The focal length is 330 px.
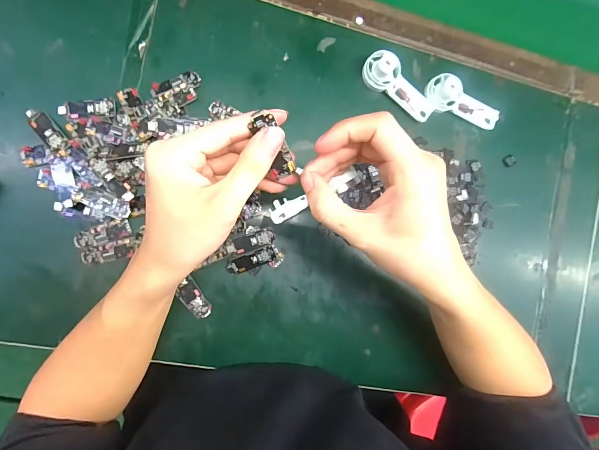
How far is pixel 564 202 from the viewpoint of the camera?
1.390ft

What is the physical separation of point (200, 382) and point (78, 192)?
219 millimetres

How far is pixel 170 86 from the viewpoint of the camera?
0.341 m

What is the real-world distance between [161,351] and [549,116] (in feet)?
1.750

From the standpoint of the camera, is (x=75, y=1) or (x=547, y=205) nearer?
(x=75, y=1)

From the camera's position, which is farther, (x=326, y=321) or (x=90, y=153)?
(x=326, y=321)

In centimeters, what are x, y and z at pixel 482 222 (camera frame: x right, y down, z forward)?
(22.2, -0.2, 40.3)

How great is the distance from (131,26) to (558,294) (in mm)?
581

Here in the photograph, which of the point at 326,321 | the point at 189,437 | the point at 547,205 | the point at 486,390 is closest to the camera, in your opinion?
the point at 189,437

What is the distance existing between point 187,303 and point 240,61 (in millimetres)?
261

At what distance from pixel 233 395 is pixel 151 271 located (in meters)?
0.157

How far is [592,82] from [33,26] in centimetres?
64.0

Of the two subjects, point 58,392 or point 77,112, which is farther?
point 77,112

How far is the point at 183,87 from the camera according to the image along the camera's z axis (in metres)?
0.340

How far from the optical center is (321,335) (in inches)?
14.53

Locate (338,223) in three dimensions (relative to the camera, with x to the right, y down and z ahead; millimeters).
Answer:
(26, -1, 221)

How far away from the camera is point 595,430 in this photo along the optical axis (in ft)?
3.156

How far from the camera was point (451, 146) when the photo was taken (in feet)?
1.309

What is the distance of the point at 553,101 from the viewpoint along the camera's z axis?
41.6 centimetres

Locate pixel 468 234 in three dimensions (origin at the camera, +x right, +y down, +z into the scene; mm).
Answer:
(200, 11, 393)

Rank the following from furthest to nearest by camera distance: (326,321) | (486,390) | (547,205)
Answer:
(547,205) > (326,321) > (486,390)

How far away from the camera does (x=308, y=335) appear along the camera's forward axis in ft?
1.202

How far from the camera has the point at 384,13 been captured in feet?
1.274
